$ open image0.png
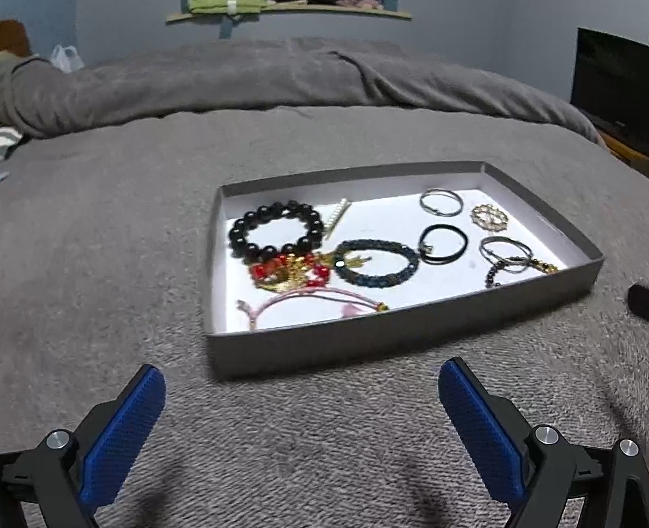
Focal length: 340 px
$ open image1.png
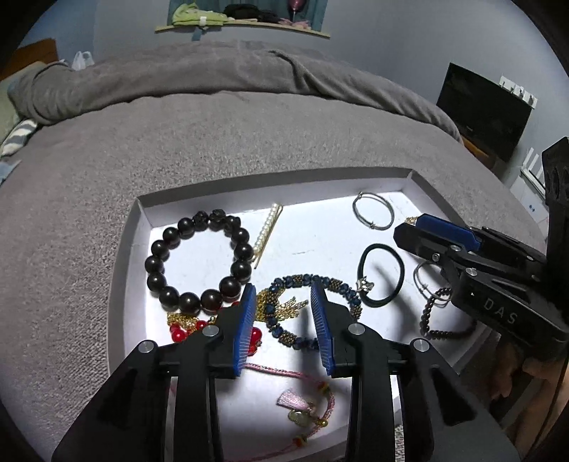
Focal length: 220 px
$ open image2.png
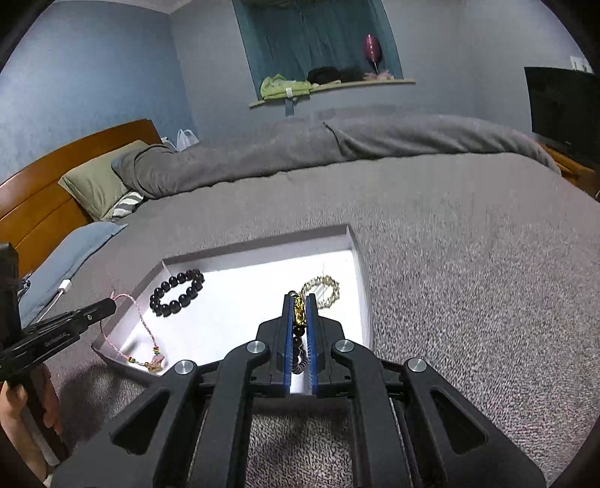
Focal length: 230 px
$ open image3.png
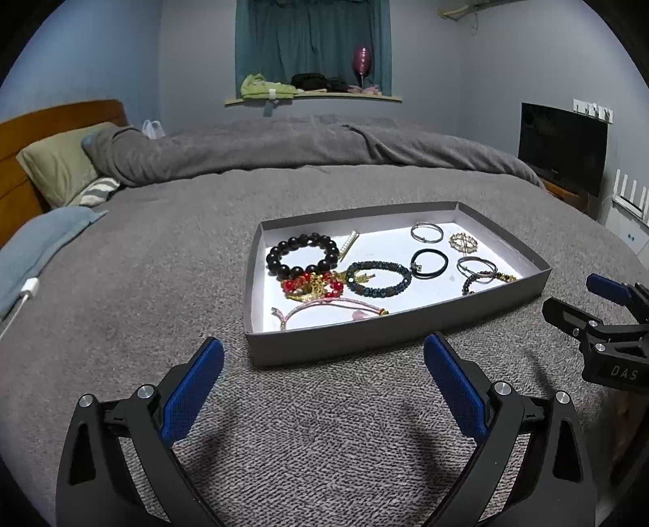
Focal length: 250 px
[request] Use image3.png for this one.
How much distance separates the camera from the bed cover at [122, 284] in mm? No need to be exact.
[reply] It's 245mm away.
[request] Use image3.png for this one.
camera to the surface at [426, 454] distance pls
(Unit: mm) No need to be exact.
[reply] 99mm.
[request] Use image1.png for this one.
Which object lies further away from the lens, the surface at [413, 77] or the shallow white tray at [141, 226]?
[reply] The more distant is the surface at [413, 77].
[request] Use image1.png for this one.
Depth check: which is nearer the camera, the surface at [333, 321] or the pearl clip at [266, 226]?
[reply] The surface at [333, 321] is nearer the lens.
